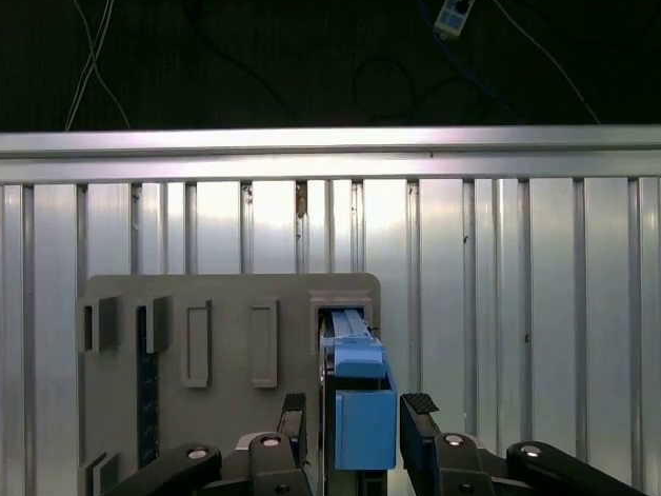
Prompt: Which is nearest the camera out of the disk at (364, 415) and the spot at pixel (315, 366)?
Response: The disk at (364, 415) is the nearer one.

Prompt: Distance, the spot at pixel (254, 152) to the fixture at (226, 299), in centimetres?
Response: ~10.7 centimetres

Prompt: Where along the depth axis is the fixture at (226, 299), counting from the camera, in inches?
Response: Roughly 11.4 inches from the viewpoint.

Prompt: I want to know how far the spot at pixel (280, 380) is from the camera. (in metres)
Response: Around 0.288 metres.

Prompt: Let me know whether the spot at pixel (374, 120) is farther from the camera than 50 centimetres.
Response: yes

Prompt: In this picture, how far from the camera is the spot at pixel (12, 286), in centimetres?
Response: Estimated at 30.0 centimetres.

